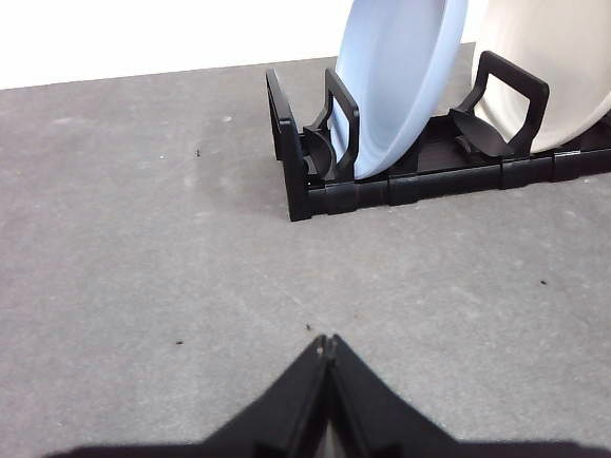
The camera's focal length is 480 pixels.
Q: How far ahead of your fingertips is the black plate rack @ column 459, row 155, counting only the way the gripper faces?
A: It's 32.1 cm.
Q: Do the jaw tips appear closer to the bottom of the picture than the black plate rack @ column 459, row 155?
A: Yes.
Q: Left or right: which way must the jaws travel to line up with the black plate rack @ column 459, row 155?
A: Confirmed: right.
